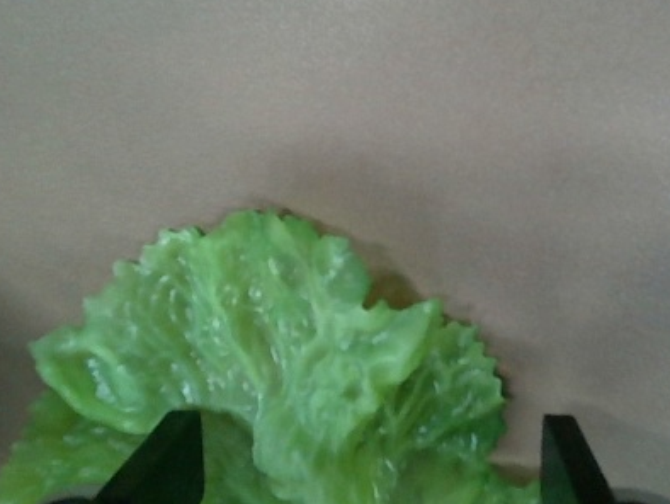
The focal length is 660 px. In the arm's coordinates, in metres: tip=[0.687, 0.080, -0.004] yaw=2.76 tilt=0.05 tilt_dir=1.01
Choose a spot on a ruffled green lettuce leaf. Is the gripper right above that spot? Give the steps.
Ruffled green lettuce leaf: pixel (300, 382)
Where the gripper would land: (377, 436)
Error right in the picture: about -0.014 m
Error up in the picture: about 0.024 m
Picture right, in the arm's axes = (cos(yaw), sin(yaw)) = (cos(2.76), sin(2.76)) = (-0.928, 0.372)
Picture up, in the arm's axes = (-sin(yaw), cos(yaw)) = (-0.372, -0.928)
Move = error right * picture right + error up * picture up = -0.014 * (-0.928, 0.372) + 0.024 * (-0.372, -0.928) = (0.004, -0.027) m
Goal = tip + move = (0.687, 0.080) + (0.004, -0.027) = (0.691, 0.053) m
Distance to move = sqrt(0.004^2 + (-0.027)^2) = 0.027 m
Lined up (within 0.02 m)? 0.027 >= 0.02, so no
